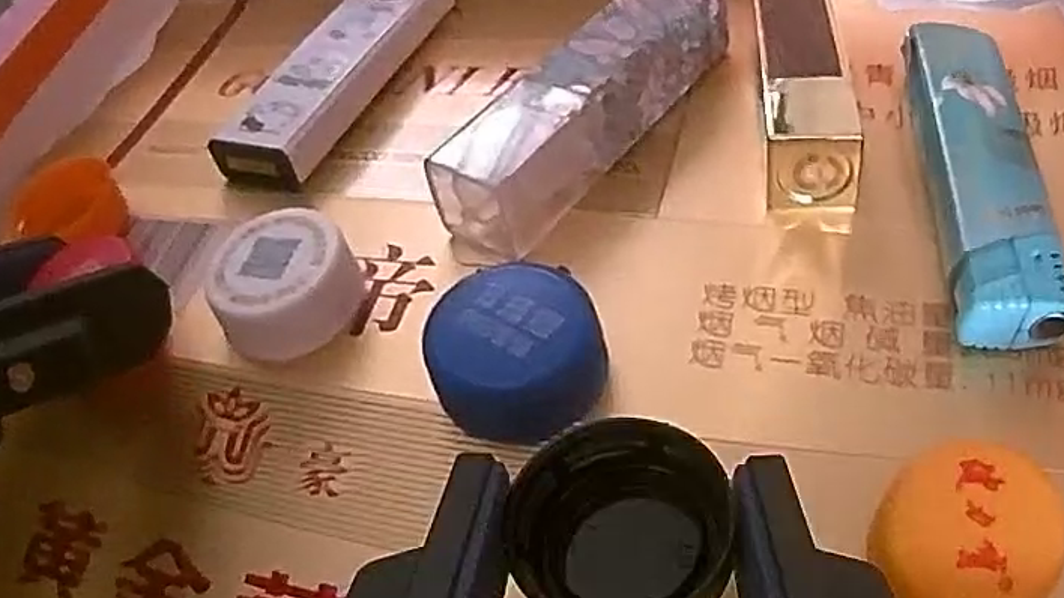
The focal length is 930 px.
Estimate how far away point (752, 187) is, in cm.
18.2
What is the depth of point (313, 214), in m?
0.172
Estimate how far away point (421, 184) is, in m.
0.196
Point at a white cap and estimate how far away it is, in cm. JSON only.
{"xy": [289, 287], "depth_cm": 15.9}
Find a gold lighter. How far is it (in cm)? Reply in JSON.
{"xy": [807, 90], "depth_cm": 17.4}
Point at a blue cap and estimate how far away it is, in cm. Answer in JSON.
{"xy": [514, 355], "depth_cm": 14.4}
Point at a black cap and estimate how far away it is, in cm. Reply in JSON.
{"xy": [624, 531], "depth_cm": 11.9}
